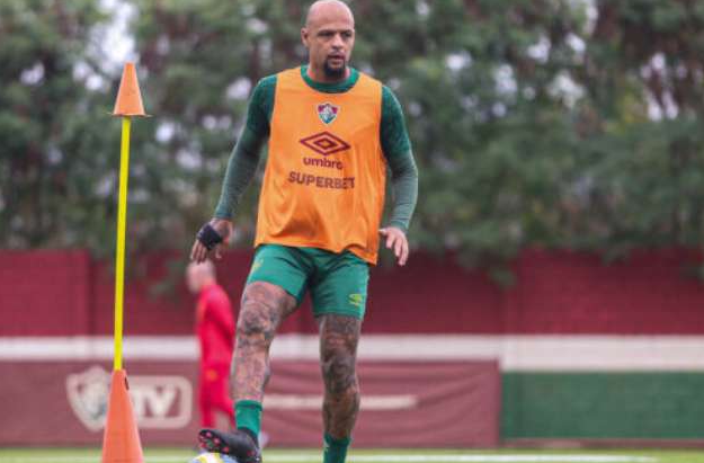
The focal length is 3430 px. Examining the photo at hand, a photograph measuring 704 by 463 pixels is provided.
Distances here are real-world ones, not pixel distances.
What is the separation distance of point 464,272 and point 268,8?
4.97 metres

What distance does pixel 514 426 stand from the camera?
142 ft

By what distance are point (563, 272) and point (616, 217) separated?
1.22 metres

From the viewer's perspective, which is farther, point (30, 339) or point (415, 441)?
point (30, 339)

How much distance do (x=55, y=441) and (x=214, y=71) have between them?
386 inches

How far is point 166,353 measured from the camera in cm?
5178

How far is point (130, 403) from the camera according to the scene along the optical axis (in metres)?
17.7

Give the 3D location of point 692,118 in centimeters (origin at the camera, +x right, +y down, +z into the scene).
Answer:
(477, -158, 4821)

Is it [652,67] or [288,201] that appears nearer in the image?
[288,201]

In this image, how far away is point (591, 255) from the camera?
1928 inches

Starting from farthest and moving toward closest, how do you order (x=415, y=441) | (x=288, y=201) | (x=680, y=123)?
(x=680, y=123) → (x=415, y=441) → (x=288, y=201)

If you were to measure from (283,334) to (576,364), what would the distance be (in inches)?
176

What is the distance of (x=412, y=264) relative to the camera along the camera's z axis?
166ft

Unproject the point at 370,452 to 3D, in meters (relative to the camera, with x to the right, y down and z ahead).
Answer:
(0.20, 2.43, 37.77)

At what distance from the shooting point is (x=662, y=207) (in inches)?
1883

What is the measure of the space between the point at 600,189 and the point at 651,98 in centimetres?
178

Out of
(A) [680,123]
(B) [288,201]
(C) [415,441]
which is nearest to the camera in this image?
(B) [288,201]

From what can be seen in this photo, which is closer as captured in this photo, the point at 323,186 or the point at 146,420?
the point at 323,186

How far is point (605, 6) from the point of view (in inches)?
1922

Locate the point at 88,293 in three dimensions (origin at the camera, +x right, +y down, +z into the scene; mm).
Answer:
(-4004, 941, 52088)

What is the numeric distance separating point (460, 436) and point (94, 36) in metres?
13.7

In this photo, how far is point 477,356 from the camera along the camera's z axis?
163 ft

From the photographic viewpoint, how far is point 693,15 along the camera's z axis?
4821 centimetres
